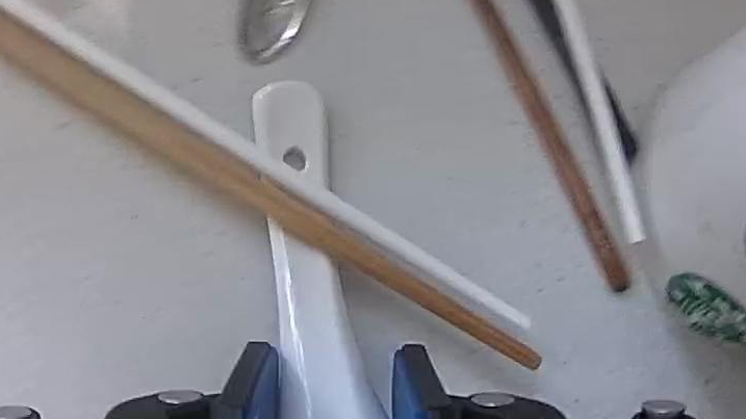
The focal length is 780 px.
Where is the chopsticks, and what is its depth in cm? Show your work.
Position in the image: (130, 101)
Opposite edges: (146, 152), (179, 98)
Size in the image = √((179 - 146)² + (152 - 98)²) = 63 px
True size ≈ 1.6 cm
Depth = focal length × true size / size in the image = 780 × 1.6 / 63 = 19.8 cm
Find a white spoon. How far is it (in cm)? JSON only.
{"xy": [313, 278], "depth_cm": 18.5}
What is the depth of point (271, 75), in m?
0.198
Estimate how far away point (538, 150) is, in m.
0.207
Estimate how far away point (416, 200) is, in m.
0.198
